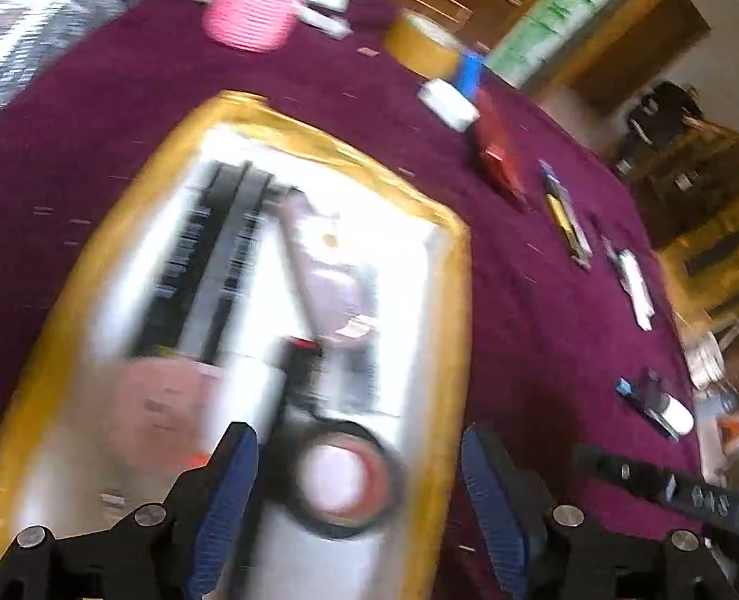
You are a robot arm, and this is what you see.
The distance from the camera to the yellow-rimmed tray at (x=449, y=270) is 28.6 cm.
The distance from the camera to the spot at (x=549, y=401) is 33.0 cm.
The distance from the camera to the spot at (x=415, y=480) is 21.9 cm.
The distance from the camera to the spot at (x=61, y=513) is 12.7 cm.
